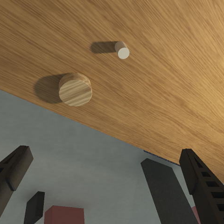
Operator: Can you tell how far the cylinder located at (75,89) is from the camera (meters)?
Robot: 0.339 m
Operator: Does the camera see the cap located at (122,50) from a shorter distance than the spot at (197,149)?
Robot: yes
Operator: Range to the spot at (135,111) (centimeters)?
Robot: 44.4 cm
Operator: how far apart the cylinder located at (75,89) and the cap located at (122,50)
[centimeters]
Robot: 11.2 cm
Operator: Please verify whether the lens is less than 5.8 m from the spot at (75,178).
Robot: yes
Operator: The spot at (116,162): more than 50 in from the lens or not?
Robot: yes
